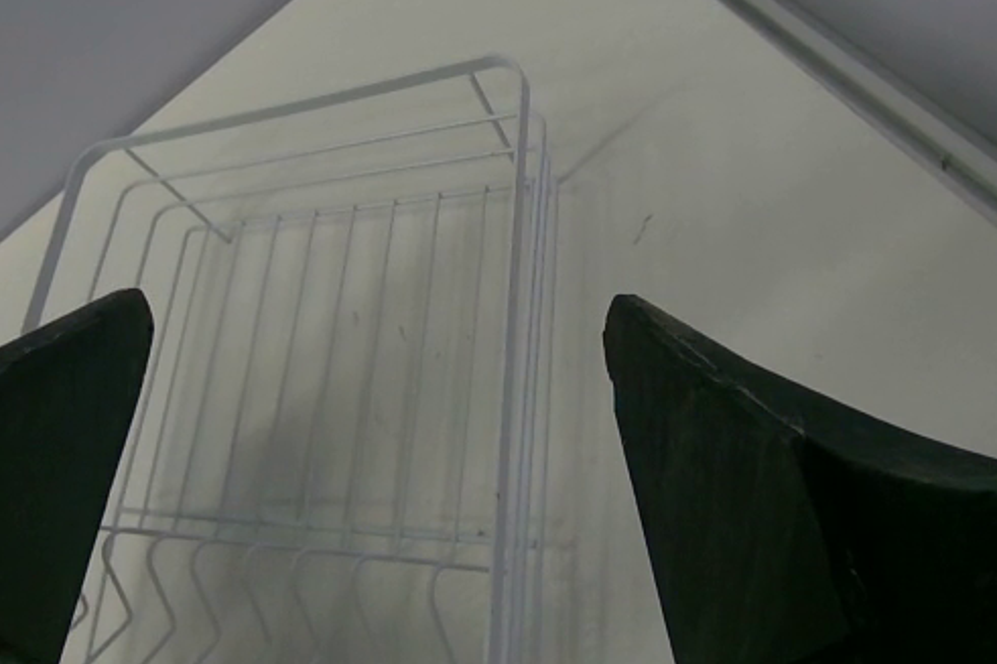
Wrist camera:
- depth from camera for the rack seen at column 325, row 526
Give it in inches. No need to be exact. Return JSON.
- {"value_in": 17}
- Is the rack rightward of where the gripper currently is? Return JSON.
- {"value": false}
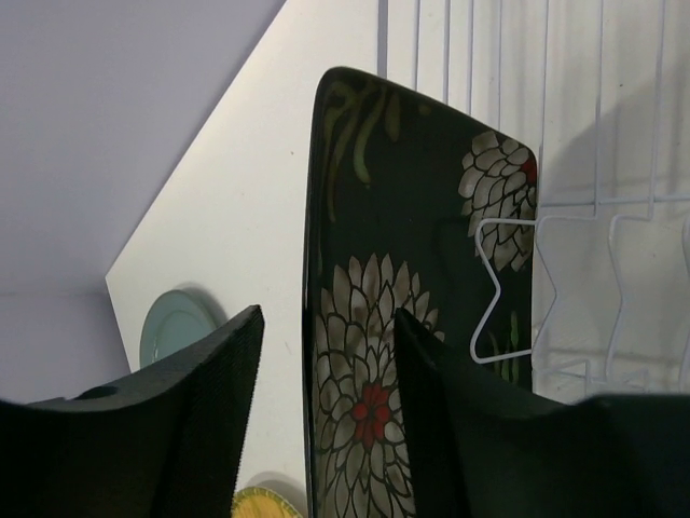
- depth from camera for the dish rack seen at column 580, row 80
Give it in inches. No need to be exact. Return JSON.
- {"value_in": 11}
- Is the dish rack rightward of where the gripper currently is? Return JSON.
- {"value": true}
